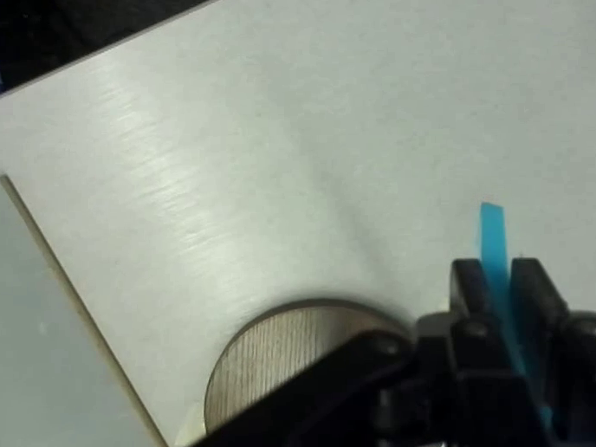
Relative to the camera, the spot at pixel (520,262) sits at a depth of 15.7 cm.
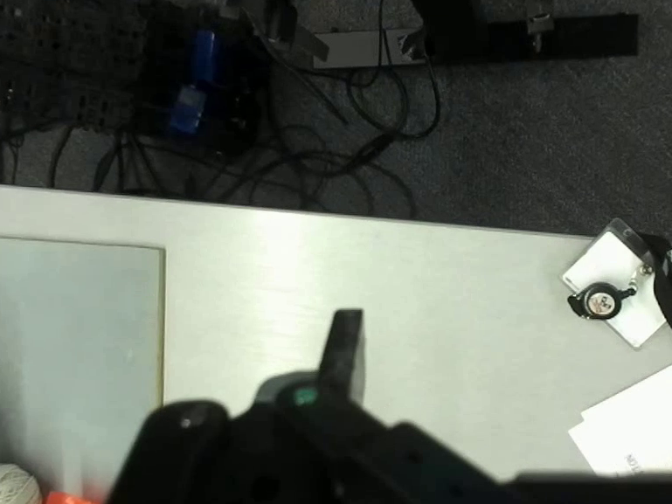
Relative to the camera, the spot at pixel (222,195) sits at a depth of 147.8 cm.
